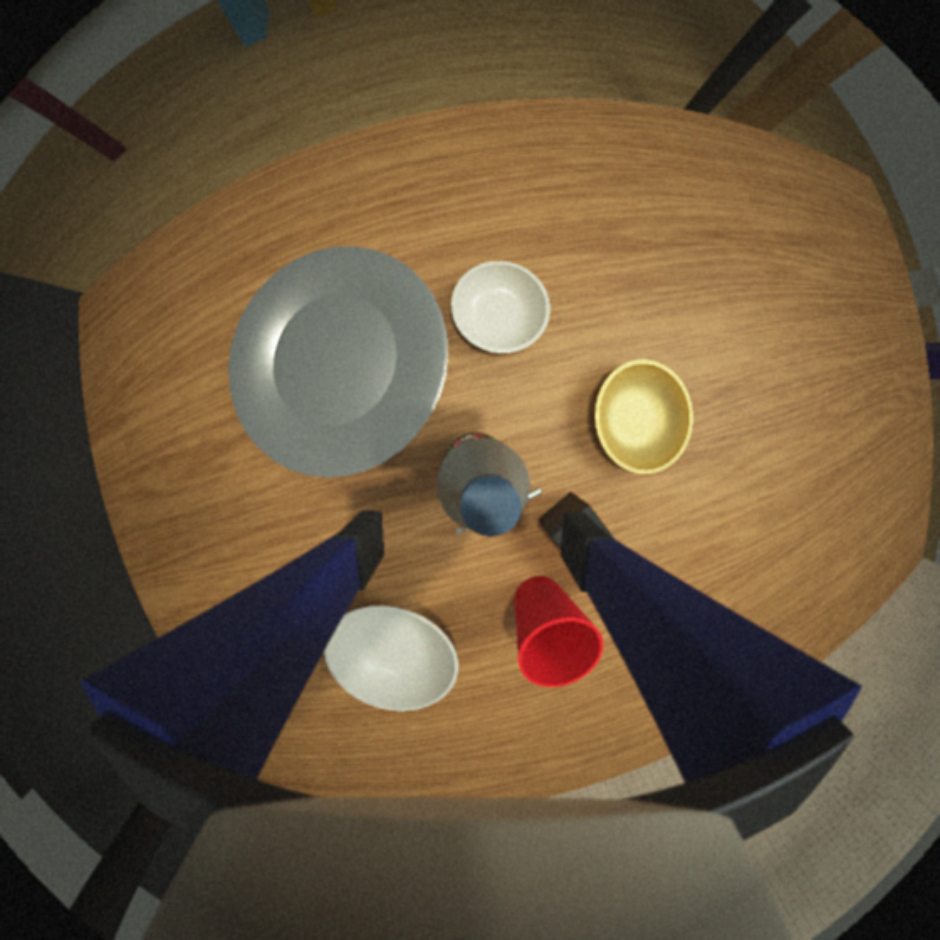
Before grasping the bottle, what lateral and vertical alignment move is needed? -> right by 0.3 in, up by 0.3 in
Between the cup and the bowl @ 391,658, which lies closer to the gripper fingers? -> the cup
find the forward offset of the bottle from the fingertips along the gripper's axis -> 1.4 in
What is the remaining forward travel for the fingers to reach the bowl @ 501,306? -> 8.7 in
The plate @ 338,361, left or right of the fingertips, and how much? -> left by 5.2 in
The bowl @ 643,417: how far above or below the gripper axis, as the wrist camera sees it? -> up by 1.8 in
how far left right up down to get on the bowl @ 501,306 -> right by 1.1 in, up by 6.0 in
